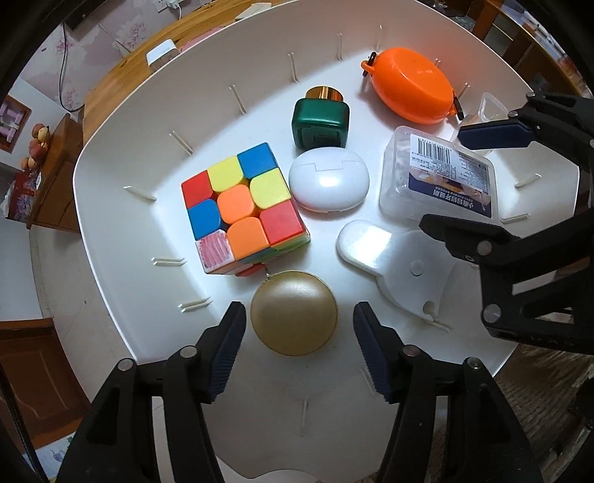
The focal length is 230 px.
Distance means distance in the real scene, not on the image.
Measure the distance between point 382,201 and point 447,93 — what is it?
0.114 meters

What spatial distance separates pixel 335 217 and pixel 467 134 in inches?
4.20

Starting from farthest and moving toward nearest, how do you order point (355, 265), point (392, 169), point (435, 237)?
point (355, 265)
point (392, 169)
point (435, 237)

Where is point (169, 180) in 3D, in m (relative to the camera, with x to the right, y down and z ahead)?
(-0.113, -0.060, 0.171)

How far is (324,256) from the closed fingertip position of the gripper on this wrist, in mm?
41

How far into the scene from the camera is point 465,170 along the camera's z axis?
0.114 meters

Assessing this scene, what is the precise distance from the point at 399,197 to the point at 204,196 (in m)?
0.109

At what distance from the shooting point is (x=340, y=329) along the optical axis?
145 mm

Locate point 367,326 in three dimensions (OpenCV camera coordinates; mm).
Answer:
(29, 32, 88)

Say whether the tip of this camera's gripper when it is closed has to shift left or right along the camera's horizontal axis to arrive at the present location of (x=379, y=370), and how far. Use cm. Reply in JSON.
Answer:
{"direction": "right", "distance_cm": 3.0}

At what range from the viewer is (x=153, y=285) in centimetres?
13.1

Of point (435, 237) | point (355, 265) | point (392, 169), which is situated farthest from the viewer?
point (355, 265)

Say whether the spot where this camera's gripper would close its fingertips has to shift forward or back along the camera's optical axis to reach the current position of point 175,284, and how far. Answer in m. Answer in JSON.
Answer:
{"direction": "forward", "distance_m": 0.024}

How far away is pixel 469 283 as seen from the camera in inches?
5.15

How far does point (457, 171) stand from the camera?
11.5 cm

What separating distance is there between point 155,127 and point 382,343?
0.631ft

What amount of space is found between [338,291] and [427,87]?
16.6cm

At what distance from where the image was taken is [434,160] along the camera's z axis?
0.117 m

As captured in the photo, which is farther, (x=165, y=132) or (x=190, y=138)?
(x=190, y=138)

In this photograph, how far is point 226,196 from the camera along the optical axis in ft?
0.361

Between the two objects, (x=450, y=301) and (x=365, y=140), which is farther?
(x=365, y=140)

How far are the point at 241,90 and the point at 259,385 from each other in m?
0.229

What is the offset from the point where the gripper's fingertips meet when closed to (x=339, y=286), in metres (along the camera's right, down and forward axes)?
(0.028, -0.010, 0.019)

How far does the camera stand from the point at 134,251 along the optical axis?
5.17 inches

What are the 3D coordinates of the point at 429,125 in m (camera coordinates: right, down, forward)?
(0.116, -0.108, 0.154)

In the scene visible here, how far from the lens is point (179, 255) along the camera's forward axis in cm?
16.2

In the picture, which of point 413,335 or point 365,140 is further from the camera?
point 365,140
